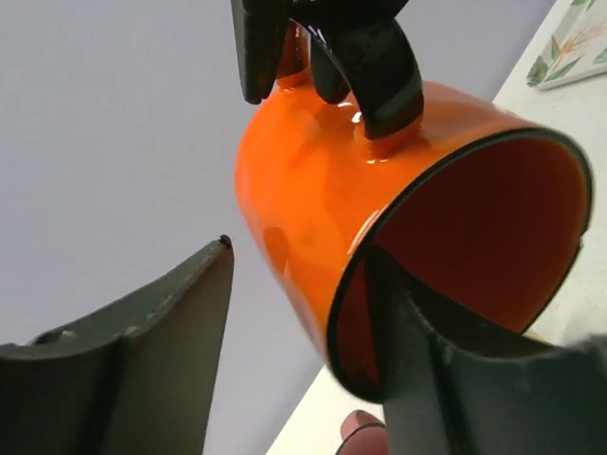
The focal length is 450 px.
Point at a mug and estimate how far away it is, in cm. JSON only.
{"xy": [475, 194], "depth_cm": 14.8}
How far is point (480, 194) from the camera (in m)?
0.147
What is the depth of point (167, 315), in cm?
8.6
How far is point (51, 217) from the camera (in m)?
0.595
